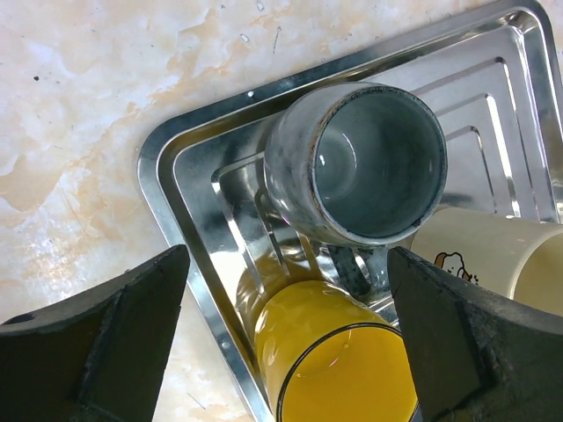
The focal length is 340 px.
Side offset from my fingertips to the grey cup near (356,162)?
right by 5 cm
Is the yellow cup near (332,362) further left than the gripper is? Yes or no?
no
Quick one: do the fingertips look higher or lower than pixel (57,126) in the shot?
lower
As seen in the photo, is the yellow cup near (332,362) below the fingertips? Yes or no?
yes
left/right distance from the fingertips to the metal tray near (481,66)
right by 16 cm
